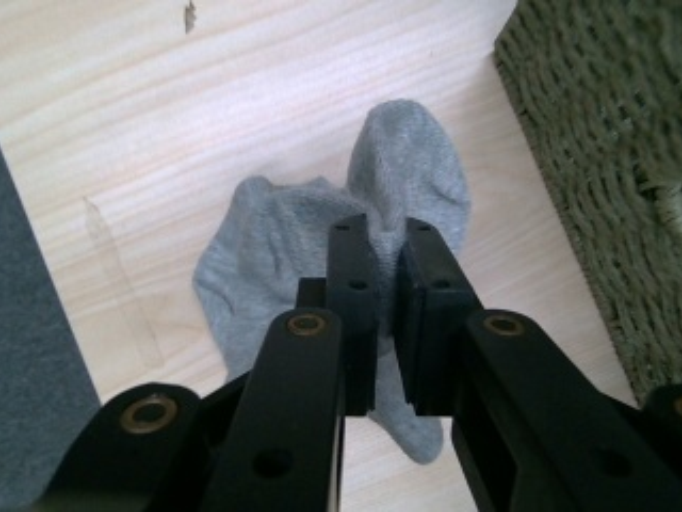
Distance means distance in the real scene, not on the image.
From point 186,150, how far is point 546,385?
0.208m

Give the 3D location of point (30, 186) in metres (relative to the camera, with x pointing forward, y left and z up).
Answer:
(0.231, 0.154, 0.034)

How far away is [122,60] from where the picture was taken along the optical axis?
230 mm

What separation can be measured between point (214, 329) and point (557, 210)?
17.5 centimetres

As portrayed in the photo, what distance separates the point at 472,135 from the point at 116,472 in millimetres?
212

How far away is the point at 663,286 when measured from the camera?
0.554 ft

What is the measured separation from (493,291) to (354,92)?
0.118 m

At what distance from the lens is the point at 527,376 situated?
0.064 metres

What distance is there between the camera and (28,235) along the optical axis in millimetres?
895

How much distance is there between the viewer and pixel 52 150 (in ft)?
0.756

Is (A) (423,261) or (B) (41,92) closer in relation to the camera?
(A) (423,261)

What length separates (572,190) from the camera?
0.664 feet

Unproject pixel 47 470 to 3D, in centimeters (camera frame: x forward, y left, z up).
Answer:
(88.5, 56.1, -41.0)

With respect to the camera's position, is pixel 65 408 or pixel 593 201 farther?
pixel 65 408

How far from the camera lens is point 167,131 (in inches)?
9.02

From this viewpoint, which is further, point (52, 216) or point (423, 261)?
point (52, 216)

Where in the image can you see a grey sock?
(295,257)

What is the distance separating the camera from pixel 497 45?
8.45 inches
